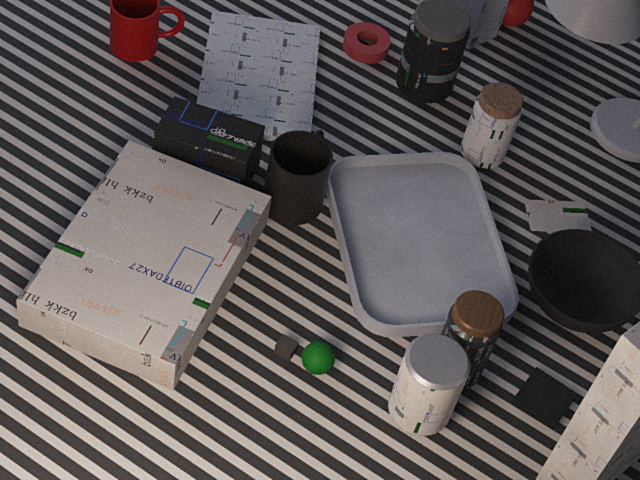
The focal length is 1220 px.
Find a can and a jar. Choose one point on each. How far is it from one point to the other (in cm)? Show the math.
Can: at (428, 384), depth ≈ 132.3 cm
Jar: at (433, 50), depth ≈ 166.1 cm
Difference in the image plane ≈ 41.8 cm
Depth difference = 166.1 - 132.3 = 33.8 cm
Distance = √(difference in the image plane² + depth difference²) = √(41.8² + 33.8²) = 53.8 cm
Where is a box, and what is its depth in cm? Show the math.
Location: (145, 264)
Edges: (72, 220), (220, 303)
Span in pixels = √((220 - 72)² + (303 - 220)²) = 170 px
True span ≈ 20.5 cm
Depth = focal length × true span / span in pixels = 1220 × 20.5 / 170 = 147.1 cm
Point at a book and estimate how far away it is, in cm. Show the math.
Location: (261, 71)
Edges: (202, 70), (314, 86)
Span in pixels = √((314 - 202)² + (86 - 70)²) = 113 px
True span ≈ 15.9 cm
Depth = focal length × true span / span in pixels = 1220 × 15.9 / 113 = 171.7 cm
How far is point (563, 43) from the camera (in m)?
1.871
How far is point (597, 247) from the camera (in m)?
1.570
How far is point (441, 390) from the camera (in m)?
1.324
